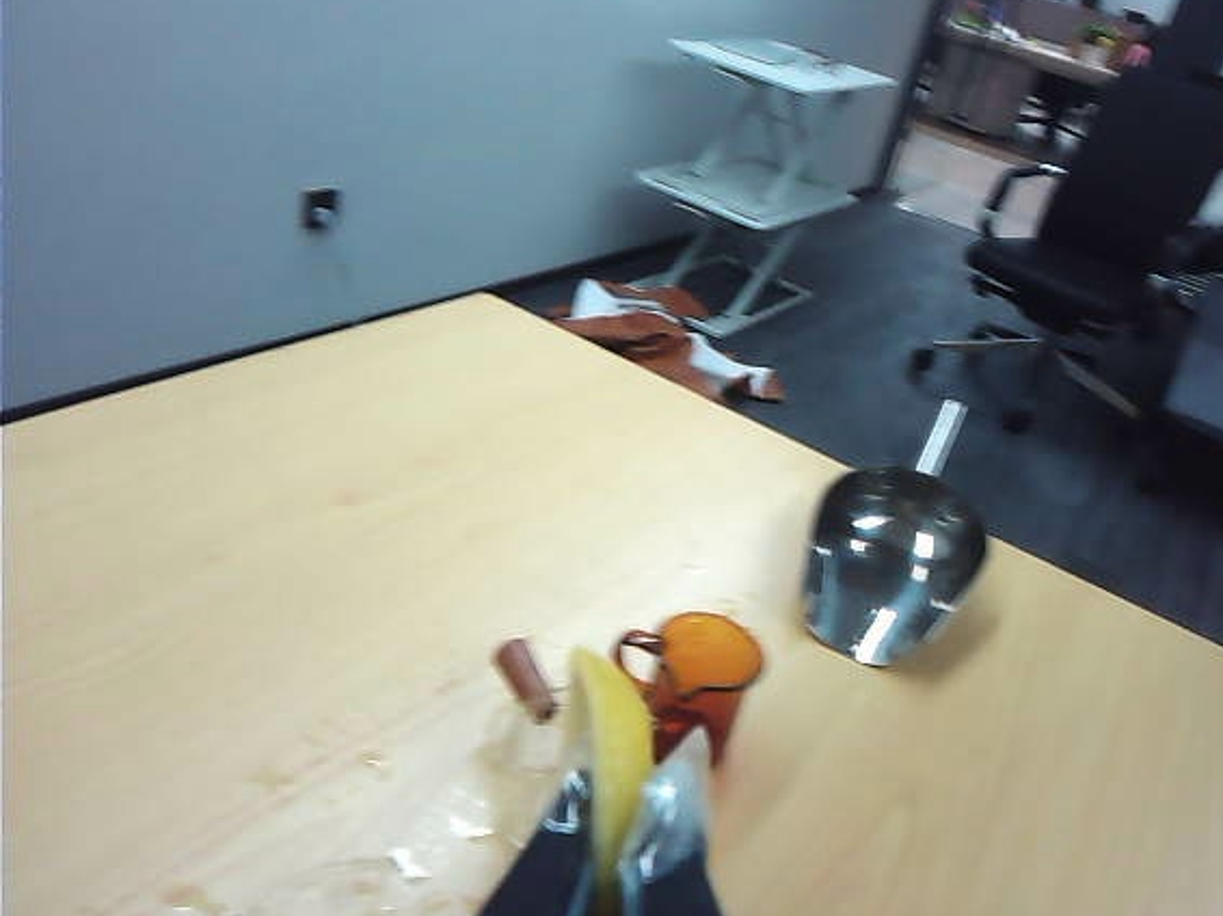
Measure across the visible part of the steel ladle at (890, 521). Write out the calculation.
True span ≈ 12.6 cm
Opposite edges: (853, 471), (954, 609)
Span in pixels = √((954 − 853)² + (609 − 471)²) = 171 px
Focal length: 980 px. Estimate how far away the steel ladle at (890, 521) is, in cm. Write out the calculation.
Depth = focal length × true span / span in pixels = 980 × 12.6 / 171 = 72.2 cm
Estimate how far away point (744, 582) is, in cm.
65.5
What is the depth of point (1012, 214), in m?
3.197
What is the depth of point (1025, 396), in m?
2.970
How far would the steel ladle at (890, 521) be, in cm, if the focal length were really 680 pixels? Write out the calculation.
Depth = focal length × true span / span in pixels = 680 × 12.6 / 171 = 50.1 cm
